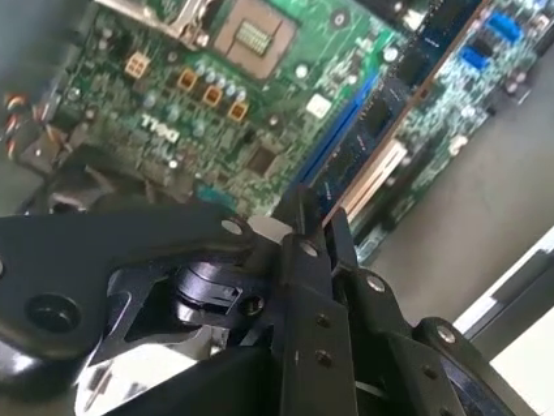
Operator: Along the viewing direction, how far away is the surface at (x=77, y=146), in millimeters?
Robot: 328 millimeters
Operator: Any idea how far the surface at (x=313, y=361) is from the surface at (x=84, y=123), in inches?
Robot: 12.0 inches
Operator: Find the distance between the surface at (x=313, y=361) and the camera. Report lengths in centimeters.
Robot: 7.9 centimeters
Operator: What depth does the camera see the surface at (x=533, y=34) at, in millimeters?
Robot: 316 millimeters
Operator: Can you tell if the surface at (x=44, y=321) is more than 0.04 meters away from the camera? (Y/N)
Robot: Y
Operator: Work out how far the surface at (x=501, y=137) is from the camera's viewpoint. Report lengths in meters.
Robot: 0.324 meters
